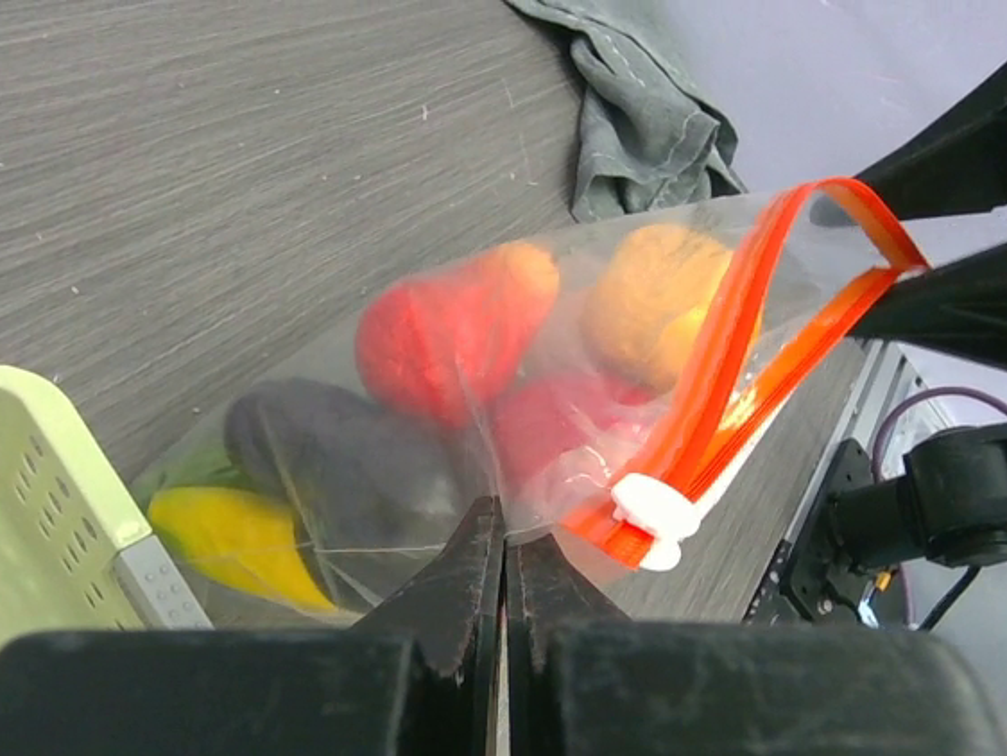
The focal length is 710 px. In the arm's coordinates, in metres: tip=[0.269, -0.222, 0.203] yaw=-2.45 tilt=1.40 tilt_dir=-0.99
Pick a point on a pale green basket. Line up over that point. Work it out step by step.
Pale green basket: pixel (47, 545)
Spot straight below the gripper: (257, 650)
Gap right in the picture ≈ -0.084 m
Gap up in the picture ≈ 0.024 m
Picture right, in the arm's axes = (cos(yaw), sin(yaw)) = (cos(-2.45), sin(-2.45)) = (-0.770, -0.638)
Picture up, in the arm's axes = (-sin(yaw), cos(yaw)) = (0.638, -0.770)
Move = gap right × picture right + gap up × picture up = -0.084 × (-0.770, -0.638) + 0.024 × (0.638, -0.770) = (0.080, 0.035) m
New position = tip + move = (0.269, -0.222) + (0.080, 0.035) = (0.349, -0.187) m
Length of the move = √(0.080² + 0.035²) = 0.087 m
Lined up before the move (within 0.02 m)? 0.087 ≥ 0.02, so no
